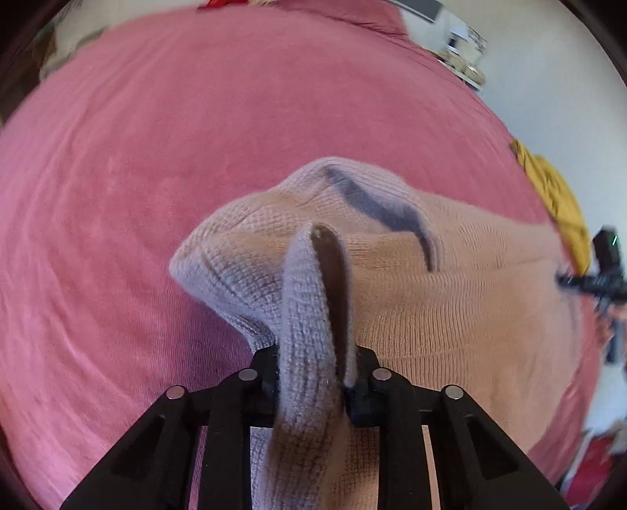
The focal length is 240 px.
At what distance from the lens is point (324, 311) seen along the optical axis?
0.082 m

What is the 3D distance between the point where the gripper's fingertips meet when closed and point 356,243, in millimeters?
58

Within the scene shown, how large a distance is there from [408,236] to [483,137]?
466mm

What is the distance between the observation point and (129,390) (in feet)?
0.307

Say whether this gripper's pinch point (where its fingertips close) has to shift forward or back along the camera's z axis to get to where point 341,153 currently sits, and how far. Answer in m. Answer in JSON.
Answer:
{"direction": "forward", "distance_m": 0.079}

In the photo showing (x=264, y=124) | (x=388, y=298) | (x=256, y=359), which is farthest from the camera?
(x=264, y=124)

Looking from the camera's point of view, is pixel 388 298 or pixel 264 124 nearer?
pixel 388 298

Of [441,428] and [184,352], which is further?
[184,352]

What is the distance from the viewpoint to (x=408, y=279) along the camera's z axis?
0.152 metres

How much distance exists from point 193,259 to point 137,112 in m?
0.229

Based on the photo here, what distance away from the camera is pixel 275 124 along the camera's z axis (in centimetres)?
20.5

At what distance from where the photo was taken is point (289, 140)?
200mm

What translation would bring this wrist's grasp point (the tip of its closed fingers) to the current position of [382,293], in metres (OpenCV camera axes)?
(0.042, -0.020, 0.013)

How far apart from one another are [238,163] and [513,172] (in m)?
0.537

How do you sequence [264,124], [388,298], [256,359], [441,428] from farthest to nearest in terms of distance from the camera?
[264,124]
[388,298]
[256,359]
[441,428]

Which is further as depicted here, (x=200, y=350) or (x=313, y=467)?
(x=200, y=350)

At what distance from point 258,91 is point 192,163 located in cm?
14.4

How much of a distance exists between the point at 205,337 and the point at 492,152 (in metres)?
0.572

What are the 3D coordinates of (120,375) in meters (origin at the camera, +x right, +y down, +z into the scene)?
(-0.110, 0.061, 0.095)

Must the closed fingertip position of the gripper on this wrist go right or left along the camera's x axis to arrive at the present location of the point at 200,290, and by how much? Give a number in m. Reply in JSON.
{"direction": "left", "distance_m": 0.052}

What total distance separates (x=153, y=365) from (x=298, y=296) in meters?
0.096

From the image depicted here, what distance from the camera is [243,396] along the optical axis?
7.0 cm

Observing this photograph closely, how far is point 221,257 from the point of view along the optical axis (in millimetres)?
97

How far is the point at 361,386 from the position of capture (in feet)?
0.254

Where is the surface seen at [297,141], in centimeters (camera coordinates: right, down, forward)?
(-1.5, -11.6, 20.2)

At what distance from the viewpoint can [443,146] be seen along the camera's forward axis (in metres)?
0.283

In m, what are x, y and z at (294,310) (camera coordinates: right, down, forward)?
(-0.007, 0.015, 0.084)
